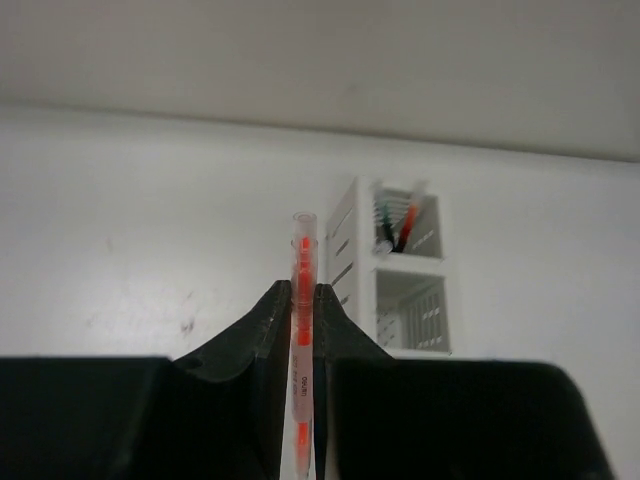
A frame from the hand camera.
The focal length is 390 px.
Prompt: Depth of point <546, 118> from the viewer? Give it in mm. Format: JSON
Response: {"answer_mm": 589}

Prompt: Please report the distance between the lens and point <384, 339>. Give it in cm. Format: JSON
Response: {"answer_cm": 45.9}

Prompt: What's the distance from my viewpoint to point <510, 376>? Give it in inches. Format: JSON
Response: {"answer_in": 1.3}

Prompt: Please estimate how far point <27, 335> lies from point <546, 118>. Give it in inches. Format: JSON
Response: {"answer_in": 29.0}

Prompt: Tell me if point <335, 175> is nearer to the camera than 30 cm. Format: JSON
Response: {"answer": false}

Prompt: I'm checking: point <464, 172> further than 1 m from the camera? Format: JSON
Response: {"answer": false}

